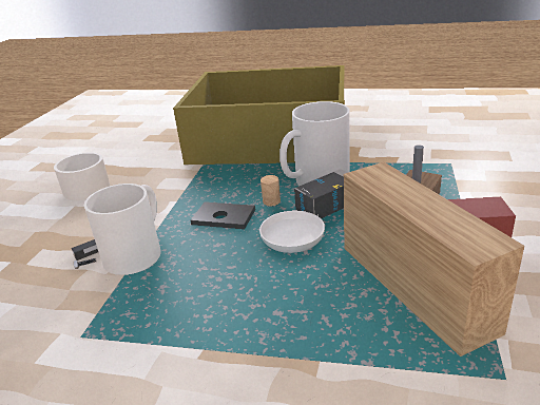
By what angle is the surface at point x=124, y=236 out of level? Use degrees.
90

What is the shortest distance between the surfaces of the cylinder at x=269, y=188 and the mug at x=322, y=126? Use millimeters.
14

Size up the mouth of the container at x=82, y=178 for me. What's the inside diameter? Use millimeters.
69

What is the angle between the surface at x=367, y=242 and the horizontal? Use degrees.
90

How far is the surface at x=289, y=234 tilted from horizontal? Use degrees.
0

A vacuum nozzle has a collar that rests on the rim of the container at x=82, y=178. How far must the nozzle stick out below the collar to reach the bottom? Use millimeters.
47

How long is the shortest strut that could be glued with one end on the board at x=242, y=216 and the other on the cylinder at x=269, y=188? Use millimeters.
18

